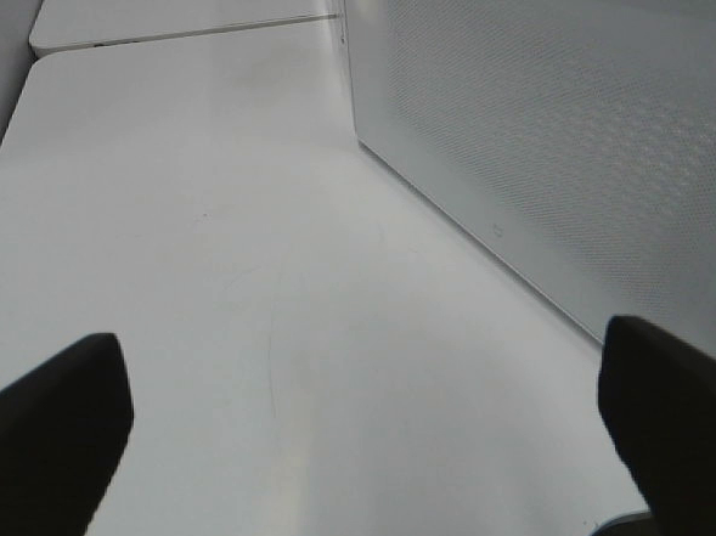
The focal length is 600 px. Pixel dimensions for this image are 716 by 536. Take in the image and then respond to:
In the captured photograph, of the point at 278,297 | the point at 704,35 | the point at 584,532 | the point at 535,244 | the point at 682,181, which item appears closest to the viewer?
the point at 704,35

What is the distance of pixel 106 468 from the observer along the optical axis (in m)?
0.115

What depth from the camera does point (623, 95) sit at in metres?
0.279

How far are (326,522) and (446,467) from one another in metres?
0.076

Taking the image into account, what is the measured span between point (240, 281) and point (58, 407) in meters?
0.364

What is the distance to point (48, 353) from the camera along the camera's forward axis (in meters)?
0.434

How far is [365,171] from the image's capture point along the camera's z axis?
0.527 metres

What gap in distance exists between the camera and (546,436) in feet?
1.199

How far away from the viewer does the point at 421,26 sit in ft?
1.256

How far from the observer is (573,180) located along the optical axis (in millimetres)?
335

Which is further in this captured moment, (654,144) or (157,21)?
(157,21)

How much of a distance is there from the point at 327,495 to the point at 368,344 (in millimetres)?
103

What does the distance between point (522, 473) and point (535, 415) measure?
0.038 m

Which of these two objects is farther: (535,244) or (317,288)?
(317,288)

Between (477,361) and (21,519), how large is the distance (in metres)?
0.337

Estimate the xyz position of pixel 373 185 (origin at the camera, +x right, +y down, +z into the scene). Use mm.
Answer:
(14, -71, 515)

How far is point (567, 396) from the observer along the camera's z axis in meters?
0.380

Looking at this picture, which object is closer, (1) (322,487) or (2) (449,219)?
(1) (322,487)

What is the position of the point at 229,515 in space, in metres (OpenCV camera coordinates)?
(-0.074, 0.142, 0.352)

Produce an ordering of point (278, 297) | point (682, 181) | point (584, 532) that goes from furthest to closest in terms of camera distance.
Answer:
point (278, 297), point (584, 532), point (682, 181)

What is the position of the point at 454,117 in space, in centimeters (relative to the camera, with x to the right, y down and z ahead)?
(6.5, -10.2, 40.2)

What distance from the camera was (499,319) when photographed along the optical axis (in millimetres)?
419

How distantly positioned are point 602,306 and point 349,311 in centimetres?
16.9
